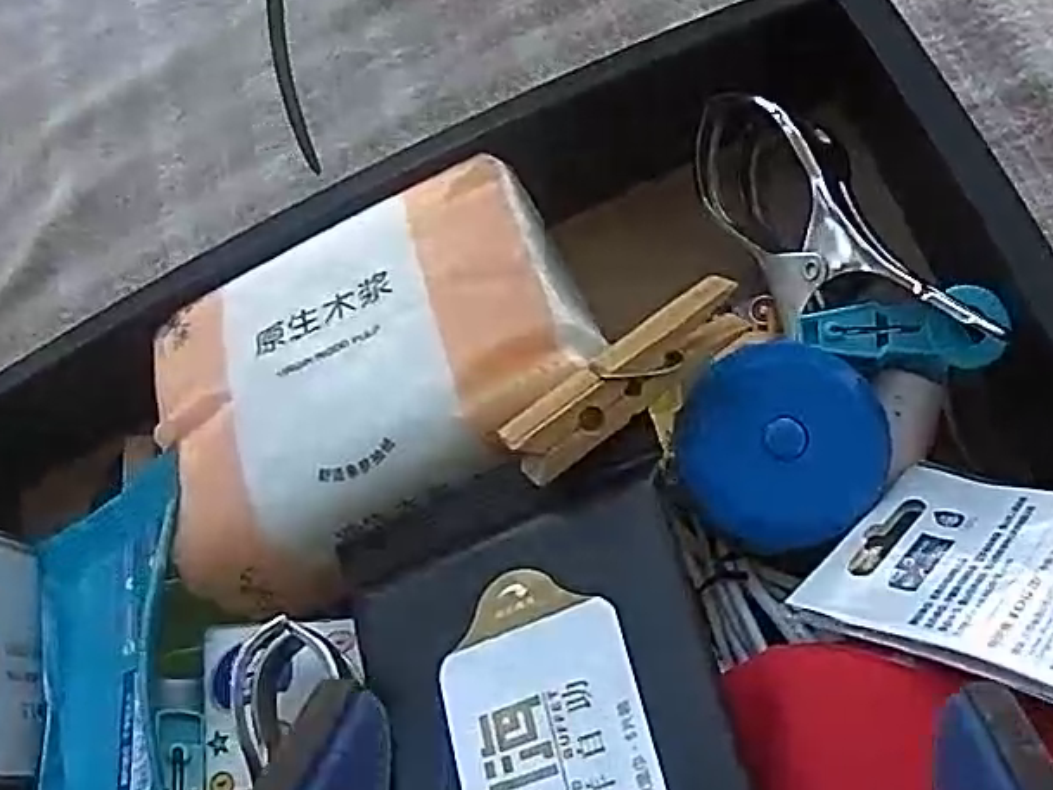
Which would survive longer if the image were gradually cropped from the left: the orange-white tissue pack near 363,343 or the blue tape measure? The blue tape measure.
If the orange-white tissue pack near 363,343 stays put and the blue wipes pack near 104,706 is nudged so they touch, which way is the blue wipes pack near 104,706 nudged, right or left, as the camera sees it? Right.
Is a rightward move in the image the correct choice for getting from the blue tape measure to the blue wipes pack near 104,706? No.
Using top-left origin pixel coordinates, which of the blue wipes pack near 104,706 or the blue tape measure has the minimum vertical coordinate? The blue tape measure.
